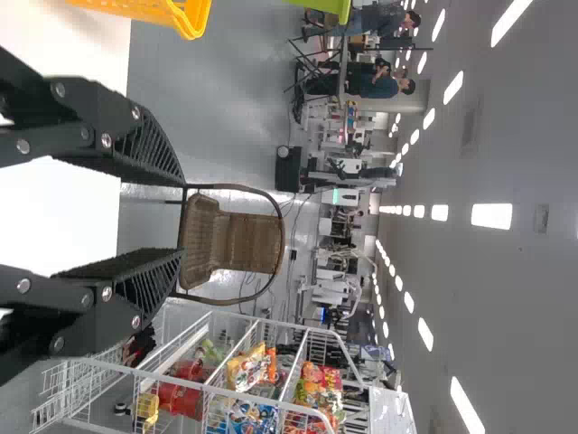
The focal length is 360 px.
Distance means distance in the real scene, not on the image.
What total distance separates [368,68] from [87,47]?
567.6 centimetres

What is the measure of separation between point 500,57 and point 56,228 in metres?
5.322

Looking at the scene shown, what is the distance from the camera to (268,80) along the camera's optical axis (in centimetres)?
391.0

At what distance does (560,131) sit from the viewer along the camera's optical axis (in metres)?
2.988

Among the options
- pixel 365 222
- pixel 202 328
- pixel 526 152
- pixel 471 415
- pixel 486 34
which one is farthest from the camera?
pixel 365 222

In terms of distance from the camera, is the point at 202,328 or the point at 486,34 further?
the point at 486,34

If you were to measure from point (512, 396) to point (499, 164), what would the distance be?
249.2 cm

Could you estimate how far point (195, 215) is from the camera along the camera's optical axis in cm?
160.4

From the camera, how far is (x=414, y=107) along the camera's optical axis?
27.162ft

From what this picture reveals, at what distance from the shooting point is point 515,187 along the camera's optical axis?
3.713 meters

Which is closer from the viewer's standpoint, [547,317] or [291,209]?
[547,317]

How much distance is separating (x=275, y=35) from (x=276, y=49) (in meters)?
0.167

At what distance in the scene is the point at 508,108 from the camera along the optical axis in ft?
13.406

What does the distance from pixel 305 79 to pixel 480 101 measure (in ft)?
8.360

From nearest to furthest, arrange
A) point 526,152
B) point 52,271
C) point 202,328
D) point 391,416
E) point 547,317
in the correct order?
point 52,271
point 391,416
point 202,328
point 547,317
point 526,152

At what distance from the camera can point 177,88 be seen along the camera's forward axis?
6.925 feet

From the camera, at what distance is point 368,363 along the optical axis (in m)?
4.198

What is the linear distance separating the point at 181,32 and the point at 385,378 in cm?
387.4

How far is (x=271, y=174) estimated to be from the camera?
443.3 cm

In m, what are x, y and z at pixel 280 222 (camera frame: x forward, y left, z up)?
(1.952, 0.069, -0.044)

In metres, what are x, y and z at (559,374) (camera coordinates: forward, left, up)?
(2.681, -2.024, -1.217)

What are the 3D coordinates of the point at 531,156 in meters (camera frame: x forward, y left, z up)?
(3.425, -2.315, 0.565)

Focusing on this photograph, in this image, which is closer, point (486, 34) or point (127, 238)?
point (127, 238)
